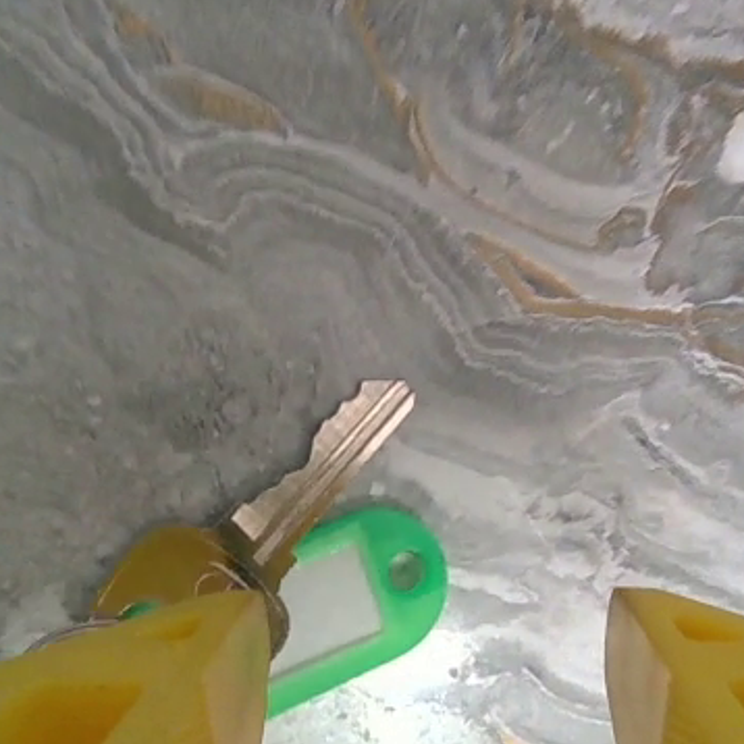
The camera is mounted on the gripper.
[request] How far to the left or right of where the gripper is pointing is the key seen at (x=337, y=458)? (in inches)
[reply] left by 0.5 in
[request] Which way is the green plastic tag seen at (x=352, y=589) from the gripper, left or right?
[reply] left
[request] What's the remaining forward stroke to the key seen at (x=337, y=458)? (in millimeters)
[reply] 27 mm
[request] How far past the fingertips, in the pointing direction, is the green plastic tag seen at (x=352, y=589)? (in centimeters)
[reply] 2.0 cm
